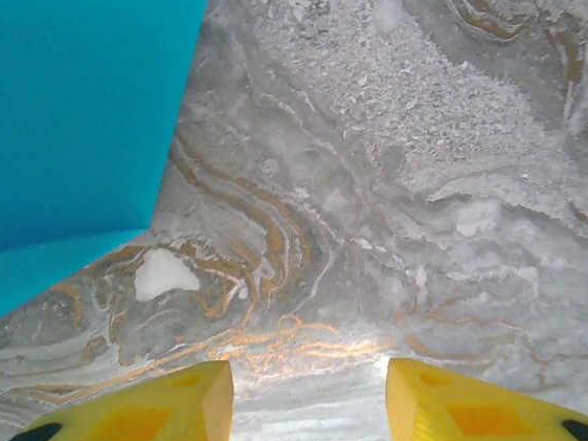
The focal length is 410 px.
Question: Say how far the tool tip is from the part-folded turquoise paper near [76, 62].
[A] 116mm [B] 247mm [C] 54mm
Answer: A

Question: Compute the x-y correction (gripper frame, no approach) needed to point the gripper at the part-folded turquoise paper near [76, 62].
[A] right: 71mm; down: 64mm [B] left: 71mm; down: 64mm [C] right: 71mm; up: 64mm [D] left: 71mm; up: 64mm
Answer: D

